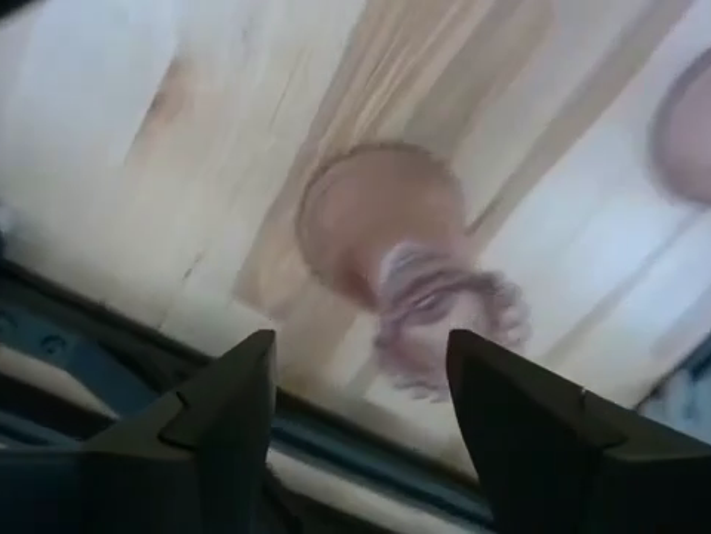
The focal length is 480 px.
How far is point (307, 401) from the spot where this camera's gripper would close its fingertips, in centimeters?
16.7

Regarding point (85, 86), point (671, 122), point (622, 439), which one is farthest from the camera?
point (671, 122)

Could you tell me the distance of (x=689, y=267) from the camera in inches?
11.17

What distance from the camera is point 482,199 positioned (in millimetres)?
239

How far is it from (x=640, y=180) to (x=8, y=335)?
30.3 cm

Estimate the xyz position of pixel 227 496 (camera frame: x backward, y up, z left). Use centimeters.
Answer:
(-6.8, -3.3, 1.9)

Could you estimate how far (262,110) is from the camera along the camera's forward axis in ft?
0.648

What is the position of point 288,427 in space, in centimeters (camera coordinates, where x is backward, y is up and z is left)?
(-24.8, -8.4, 3.6)

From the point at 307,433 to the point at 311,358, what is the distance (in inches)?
1.60

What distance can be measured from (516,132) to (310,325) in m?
0.136

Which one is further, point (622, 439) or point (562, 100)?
point (562, 100)

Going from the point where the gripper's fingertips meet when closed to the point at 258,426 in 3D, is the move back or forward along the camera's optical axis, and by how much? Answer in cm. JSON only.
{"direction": "back", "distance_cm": 2.4}

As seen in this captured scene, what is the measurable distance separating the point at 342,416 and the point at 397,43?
19.6 cm

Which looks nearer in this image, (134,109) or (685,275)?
(134,109)

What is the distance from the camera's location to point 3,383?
19.5 centimetres

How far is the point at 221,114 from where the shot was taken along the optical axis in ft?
0.638

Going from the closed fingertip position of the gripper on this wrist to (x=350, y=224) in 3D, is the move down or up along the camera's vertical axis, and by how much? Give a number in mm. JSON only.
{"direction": "up", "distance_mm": 39}

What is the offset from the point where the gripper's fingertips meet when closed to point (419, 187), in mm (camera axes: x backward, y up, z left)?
(-115, 57, -27)

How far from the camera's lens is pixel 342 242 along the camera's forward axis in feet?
0.733

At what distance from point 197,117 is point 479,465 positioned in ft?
0.544

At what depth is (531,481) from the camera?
7.4 cm

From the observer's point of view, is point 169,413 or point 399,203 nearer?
point 169,413

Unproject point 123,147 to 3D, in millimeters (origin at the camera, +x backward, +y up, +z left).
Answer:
(-190, 49, 95)

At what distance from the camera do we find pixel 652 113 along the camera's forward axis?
0.793ft

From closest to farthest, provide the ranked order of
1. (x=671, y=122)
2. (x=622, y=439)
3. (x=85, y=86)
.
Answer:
(x=622, y=439) < (x=85, y=86) < (x=671, y=122)

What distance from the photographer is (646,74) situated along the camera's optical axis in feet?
0.762

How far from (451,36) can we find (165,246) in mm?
153
